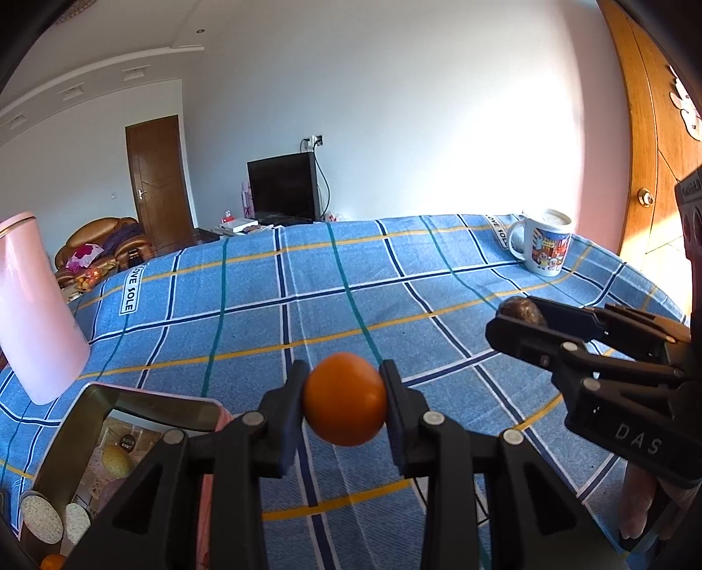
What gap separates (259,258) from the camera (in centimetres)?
34.6

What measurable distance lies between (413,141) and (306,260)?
1108mm

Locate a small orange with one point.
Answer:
[53, 561]

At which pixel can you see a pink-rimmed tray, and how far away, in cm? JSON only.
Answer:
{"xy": [132, 421], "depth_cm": 15.5}

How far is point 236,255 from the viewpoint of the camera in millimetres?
345

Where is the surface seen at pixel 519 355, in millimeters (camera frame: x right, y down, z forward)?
(82, 26, 104)

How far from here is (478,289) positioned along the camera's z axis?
1.039ft

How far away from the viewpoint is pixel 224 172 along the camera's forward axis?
2.504m

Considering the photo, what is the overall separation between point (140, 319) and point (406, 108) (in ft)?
4.400

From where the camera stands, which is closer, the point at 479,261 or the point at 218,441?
the point at 218,441

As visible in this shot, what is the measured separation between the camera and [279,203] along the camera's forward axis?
1.746m

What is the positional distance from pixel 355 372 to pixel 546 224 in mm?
389

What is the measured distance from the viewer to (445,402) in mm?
182

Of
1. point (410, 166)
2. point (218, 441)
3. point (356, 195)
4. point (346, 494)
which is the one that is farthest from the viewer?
point (356, 195)

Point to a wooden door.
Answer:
[658,154]

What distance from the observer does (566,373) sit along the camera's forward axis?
7.3 cm

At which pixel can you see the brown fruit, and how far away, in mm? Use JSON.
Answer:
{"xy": [522, 309], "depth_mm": 120}

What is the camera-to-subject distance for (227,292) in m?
0.316

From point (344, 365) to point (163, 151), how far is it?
4502 millimetres

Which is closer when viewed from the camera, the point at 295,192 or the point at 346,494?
the point at 346,494

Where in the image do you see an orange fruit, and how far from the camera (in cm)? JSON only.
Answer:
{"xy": [345, 398], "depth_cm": 8.9}

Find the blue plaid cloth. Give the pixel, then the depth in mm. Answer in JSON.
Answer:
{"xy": [395, 285], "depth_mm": 336}

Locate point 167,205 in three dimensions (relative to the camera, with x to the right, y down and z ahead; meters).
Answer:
(-2.706, -1.455, 3.290)
